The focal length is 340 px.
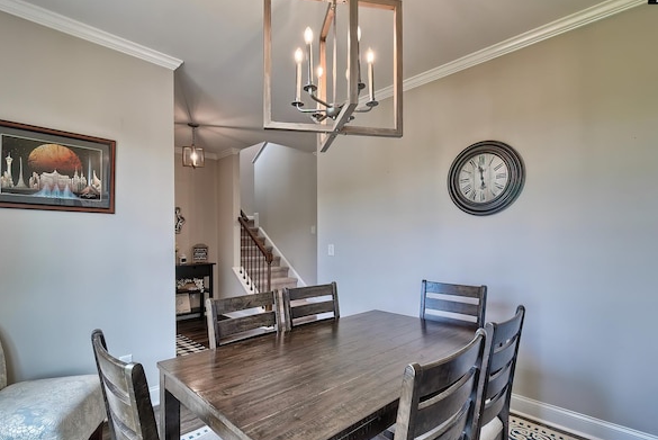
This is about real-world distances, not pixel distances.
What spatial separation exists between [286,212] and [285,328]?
449cm

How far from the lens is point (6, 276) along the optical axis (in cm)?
195

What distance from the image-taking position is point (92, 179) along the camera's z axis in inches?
90.3

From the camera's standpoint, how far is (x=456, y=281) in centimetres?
279

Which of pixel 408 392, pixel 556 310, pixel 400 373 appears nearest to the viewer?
pixel 408 392

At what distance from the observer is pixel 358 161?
141 inches

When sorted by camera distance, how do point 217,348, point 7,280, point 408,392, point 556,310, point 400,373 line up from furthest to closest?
1. point 556,310
2. point 7,280
3. point 217,348
4. point 400,373
5. point 408,392

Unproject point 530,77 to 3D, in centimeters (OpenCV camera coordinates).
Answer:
(144, -103, 249)

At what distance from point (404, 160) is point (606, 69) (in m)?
1.50

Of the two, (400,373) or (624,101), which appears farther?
(624,101)

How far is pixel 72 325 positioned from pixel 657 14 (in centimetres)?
406

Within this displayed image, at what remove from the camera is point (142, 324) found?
8.23 ft

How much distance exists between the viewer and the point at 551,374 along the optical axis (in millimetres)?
2326

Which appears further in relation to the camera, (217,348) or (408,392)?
(217,348)

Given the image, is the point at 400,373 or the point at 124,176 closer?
the point at 400,373

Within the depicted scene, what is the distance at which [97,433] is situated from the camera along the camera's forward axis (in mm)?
1956

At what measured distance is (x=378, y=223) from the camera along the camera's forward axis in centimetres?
335

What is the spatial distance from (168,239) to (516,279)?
2684mm

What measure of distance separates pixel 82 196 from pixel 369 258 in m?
2.44

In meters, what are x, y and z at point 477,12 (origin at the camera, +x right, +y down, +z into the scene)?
(0.94, -1.31, 2.20)

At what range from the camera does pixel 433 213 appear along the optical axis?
296 cm

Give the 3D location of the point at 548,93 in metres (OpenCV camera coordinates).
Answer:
(1.52, -0.87, 2.40)

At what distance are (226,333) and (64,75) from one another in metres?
2.01
